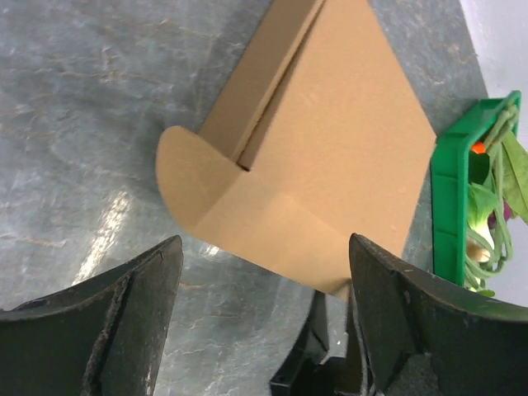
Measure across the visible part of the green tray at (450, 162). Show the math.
True span ≈ 33.1 cm
Opposite edges: (434, 264), (486, 99)
Span in pixels = sqrt((486 - 434)^2 + (264 - 99)^2) = 173 px
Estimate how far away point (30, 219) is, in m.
0.202
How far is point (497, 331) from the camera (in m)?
0.052
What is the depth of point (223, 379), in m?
0.346
